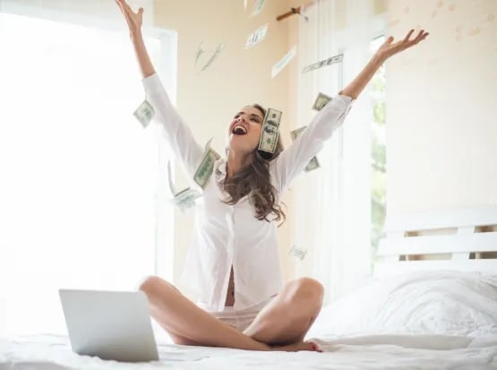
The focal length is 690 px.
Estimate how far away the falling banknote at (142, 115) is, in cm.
264.5
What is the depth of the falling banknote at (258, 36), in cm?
336.4
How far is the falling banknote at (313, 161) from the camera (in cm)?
291.0
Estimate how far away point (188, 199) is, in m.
2.820
